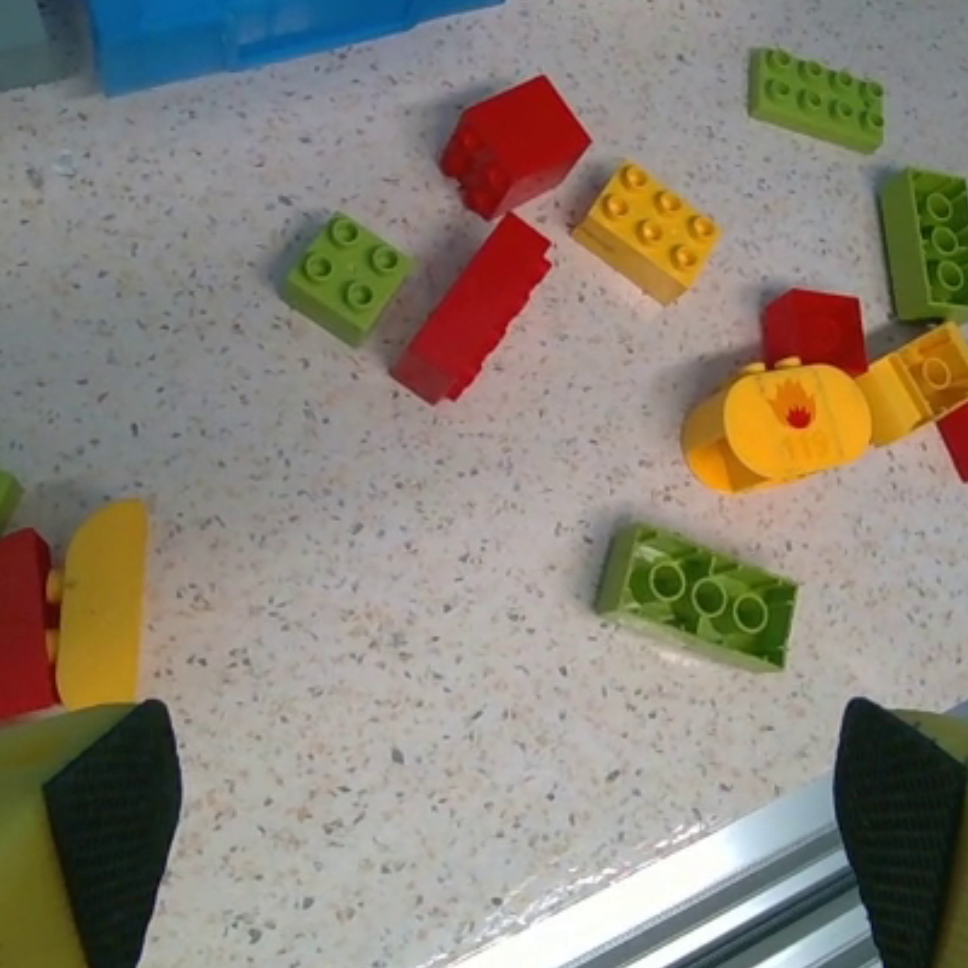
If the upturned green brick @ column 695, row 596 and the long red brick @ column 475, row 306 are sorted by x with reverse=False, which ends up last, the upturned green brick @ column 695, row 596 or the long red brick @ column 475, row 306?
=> the upturned green brick
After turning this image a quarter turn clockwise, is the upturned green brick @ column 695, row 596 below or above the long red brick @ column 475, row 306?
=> below
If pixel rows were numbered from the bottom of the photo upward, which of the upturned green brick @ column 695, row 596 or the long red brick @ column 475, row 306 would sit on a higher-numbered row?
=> the long red brick
